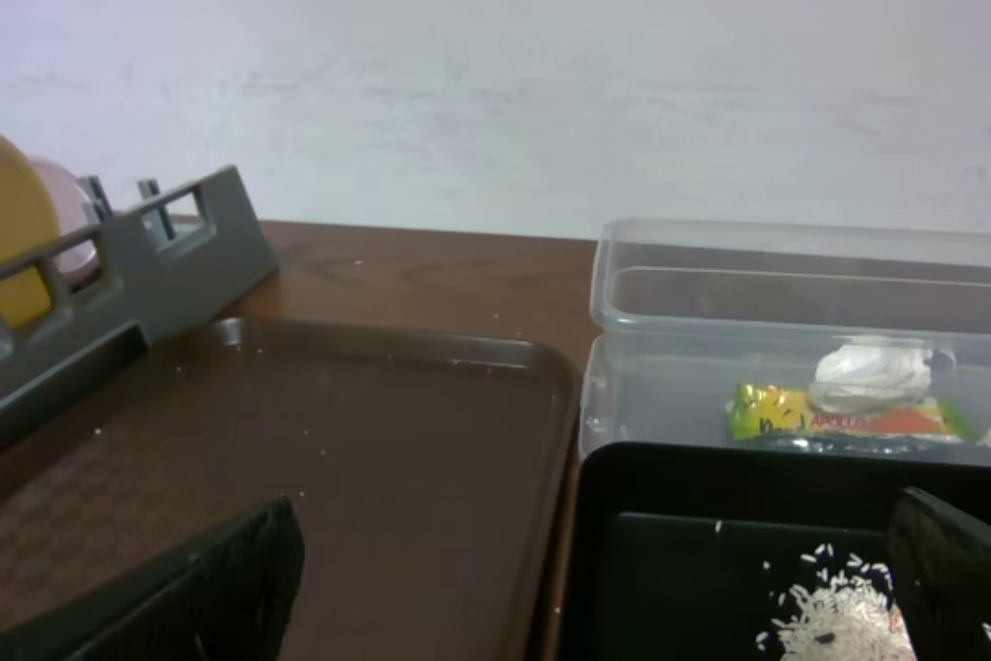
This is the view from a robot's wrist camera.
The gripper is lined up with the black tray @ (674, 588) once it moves 4.2 centimeters right and 15.2 centimeters down.
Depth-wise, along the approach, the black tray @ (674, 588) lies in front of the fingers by 12.8 centimeters.
